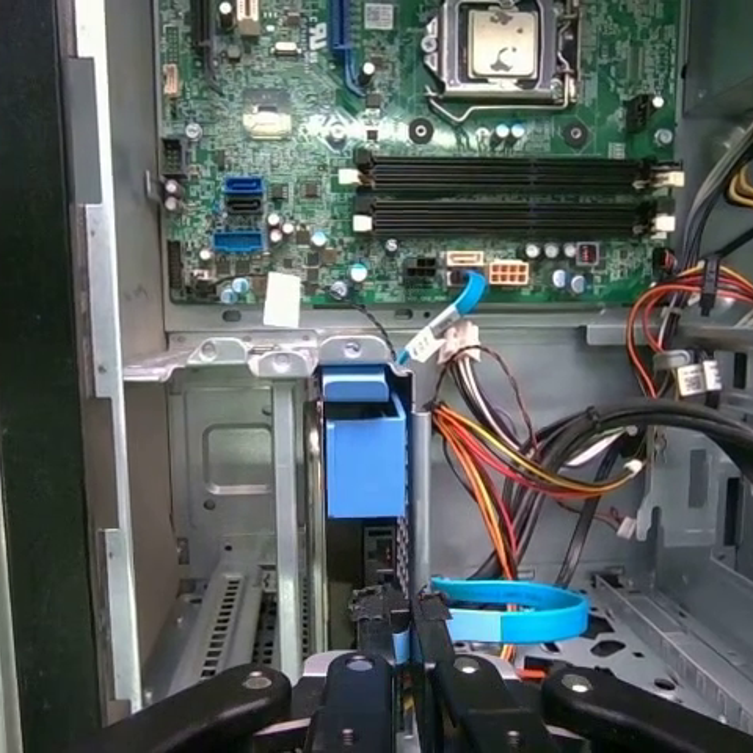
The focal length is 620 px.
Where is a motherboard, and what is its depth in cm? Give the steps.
Pixel: (375, 149)
Edge pixels: (160, 152), (673, 152)
Span in the image = 673 − 160 = 513 px
Actual span ≈ 24.7 cm
Depth = focal length × actual span / span in the image = 620 × 24.7 / 513 = 29.9 cm
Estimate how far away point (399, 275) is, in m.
0.300
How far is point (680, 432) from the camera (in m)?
0.275
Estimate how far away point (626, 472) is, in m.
0.269
